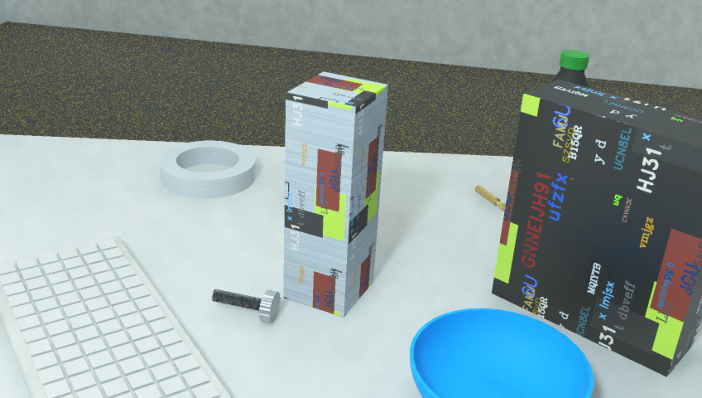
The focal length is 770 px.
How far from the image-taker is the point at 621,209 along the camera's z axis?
631 mm

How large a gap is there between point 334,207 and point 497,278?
189 millimetres

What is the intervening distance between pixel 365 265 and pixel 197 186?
26.6cm

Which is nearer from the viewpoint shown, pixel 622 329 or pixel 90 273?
pixel 622 329

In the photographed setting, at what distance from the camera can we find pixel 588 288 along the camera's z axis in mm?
676

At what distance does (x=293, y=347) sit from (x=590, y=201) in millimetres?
281

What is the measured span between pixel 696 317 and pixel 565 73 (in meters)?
0.298

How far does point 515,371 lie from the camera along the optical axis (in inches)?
25.12

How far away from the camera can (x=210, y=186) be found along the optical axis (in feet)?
2.931

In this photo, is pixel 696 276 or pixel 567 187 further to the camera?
pixel 567 187

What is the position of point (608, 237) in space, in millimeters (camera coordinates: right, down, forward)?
(216, 32, 647)

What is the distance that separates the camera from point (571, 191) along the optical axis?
25.85 inches

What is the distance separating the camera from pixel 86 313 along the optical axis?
662 millimetres

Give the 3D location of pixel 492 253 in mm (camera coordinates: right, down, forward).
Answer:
(152, 58, 821)

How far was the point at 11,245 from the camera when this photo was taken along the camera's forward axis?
786 mm

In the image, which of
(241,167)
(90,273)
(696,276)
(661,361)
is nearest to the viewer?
(696,276)

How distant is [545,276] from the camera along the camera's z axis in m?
0.703

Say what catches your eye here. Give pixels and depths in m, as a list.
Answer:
- box [332,189]: 0.652 m
- bolt [262,305]: 0.677 m
